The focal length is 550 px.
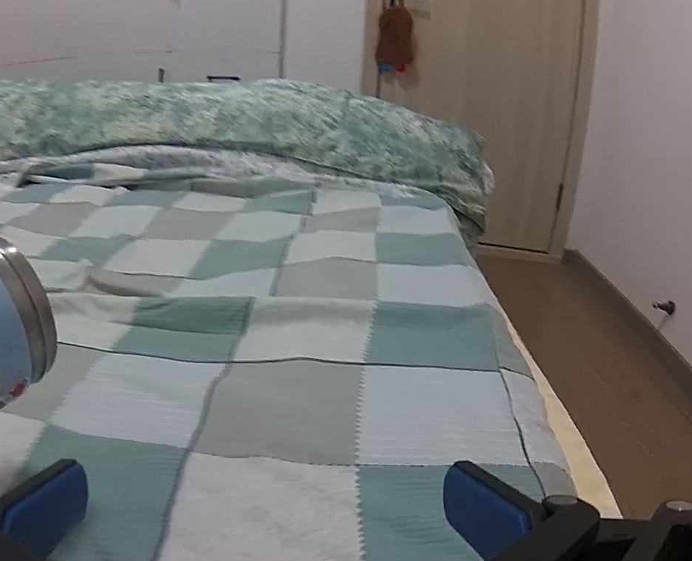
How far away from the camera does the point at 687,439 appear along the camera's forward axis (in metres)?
1.168

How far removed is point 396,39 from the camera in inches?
74.40

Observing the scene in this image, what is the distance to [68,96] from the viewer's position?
0.946 m

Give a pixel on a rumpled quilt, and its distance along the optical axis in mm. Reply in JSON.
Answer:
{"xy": [133, 122], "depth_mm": 885}

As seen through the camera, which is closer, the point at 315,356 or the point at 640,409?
the point at 315,356

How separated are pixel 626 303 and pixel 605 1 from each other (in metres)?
1.195

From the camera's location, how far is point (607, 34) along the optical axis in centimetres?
183.0

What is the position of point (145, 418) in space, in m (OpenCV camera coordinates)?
(-0.124, 0.086, 0.316)

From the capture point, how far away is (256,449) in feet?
0.968

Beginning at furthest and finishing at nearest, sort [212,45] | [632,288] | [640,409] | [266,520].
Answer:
[212,45] > [632,288] > [640,409] > [266,520]

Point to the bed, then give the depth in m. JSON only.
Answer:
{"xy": [266, 334], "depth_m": 0.413}

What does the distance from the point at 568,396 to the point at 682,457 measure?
1.177 feet

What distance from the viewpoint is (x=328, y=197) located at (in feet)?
2.608

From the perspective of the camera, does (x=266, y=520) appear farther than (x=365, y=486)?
No

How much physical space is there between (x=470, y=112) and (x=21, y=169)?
1656 millimetres

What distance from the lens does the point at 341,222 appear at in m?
0.688

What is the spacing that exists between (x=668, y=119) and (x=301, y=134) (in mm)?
1310

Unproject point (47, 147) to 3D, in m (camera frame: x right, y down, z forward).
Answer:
(-0.528, -0.254, 0.864)

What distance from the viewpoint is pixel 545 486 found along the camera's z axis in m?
0.266
